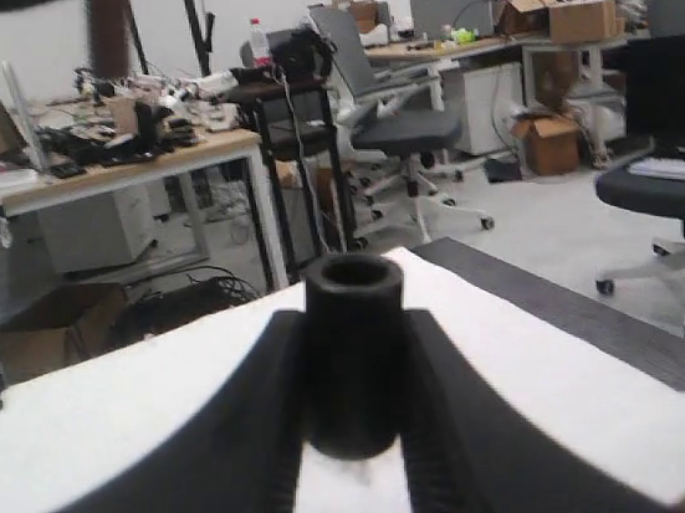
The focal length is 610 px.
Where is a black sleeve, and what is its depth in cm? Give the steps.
Position in the image: (351, 338)
Edge pixels: (356, 254), (356, 458)
Apparent size = 458 - 254 = 204 px
True size ≈ 3.6 cm
Distance from the camera = focal length * true size / apparent size = 610 * 3.6 / 204 = 10.8 cm
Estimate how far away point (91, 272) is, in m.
3.026
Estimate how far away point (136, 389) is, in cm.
61.9
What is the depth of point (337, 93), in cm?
250.6
